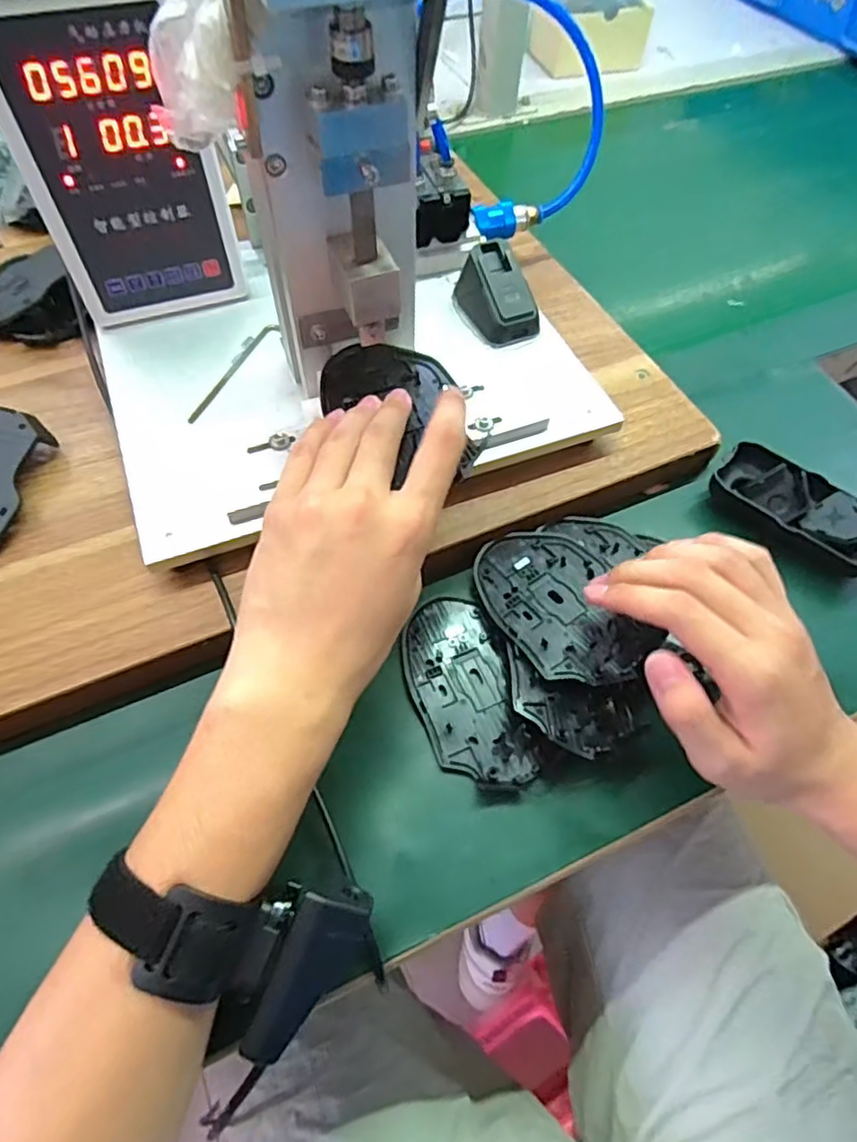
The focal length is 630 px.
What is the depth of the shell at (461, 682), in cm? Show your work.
Edge pixels: (426, 600), (501, 790)
Real size ≈ 11.6 cm
Size in pixels = √((501 − 426)² + (790 − 600)²) = 204 px
Distance from the camera = focal length × real size ÷ size in pixels = 630 × 11.6 ÷ 204 = 35.8 cm
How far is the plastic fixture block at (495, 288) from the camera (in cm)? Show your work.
Edge pixels: (475, 245), (521, 342)
Real size ≈ 7.4 cm
Size in pixels = √((521 − 475)² + (342 − 245)²) = 107 px
Distance from the camera = focal length × real size ÷ size in pixels = 630 × 7.4 ÷ 107 = 43.6 cm
